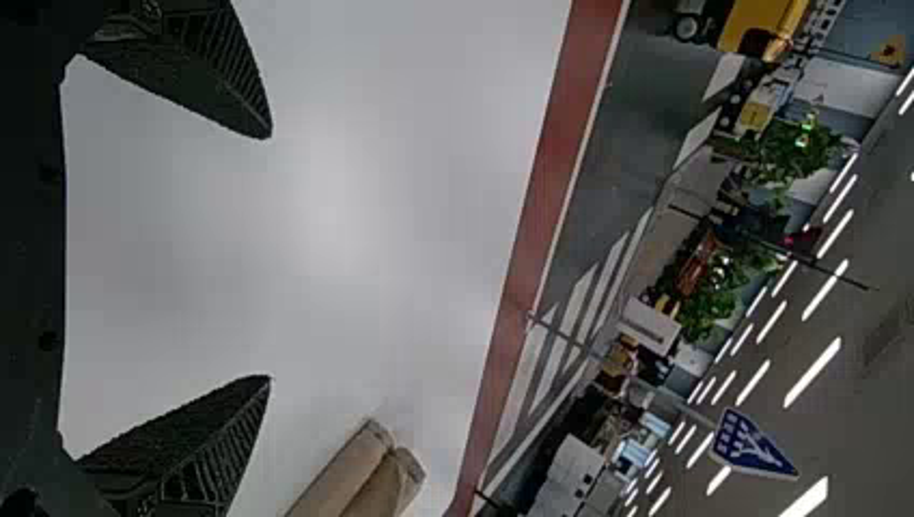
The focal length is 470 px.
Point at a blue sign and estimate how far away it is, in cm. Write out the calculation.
Pixel: (744, 449)
Endpoints: (717, 431), (798, 472)
Size in pixels = sqrt((798 - 717)**2 + (472 - 431)**2) = 91 px
Physical size ~ 56.3 cm
Depth = focal length * physical size / size in pixels = 470 * 56.3 / 91 = 290.8 cm
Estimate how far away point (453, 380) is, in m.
0.677
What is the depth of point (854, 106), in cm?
933.5
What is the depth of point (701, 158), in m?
7.009
